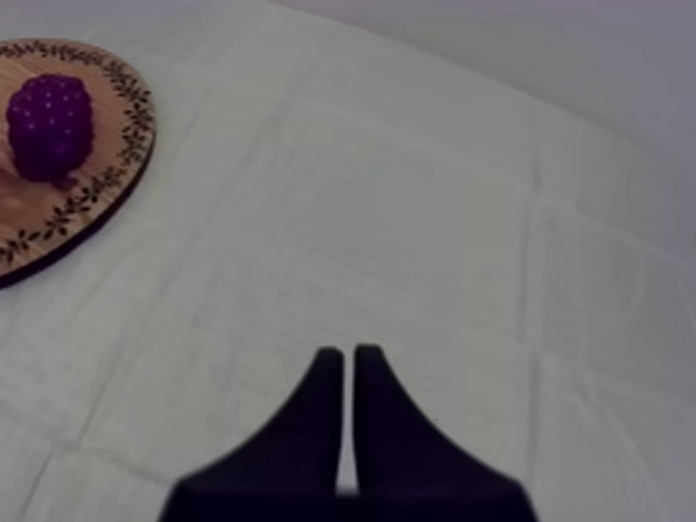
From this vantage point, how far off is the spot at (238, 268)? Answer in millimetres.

331

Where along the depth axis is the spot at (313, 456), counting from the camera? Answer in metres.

0.067

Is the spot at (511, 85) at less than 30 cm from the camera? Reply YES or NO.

NO

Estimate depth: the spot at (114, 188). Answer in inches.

13.3

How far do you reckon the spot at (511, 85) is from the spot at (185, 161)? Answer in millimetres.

391

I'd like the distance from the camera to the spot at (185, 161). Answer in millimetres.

386

